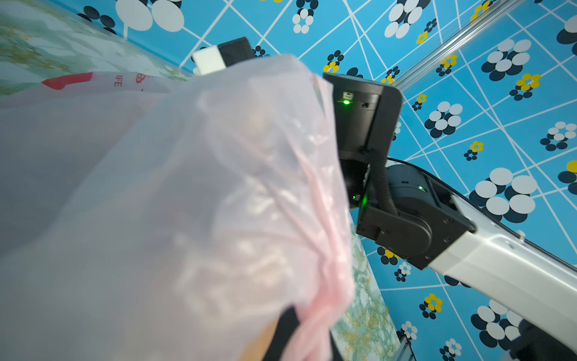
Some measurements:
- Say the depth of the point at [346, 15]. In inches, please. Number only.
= 20.4
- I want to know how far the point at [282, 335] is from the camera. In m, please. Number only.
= 0.060
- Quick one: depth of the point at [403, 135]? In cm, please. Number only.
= 75.2
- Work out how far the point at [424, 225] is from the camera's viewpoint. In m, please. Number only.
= 0.164
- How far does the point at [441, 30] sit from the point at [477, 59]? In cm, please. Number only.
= 14.4
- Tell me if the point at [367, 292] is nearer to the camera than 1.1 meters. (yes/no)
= yes
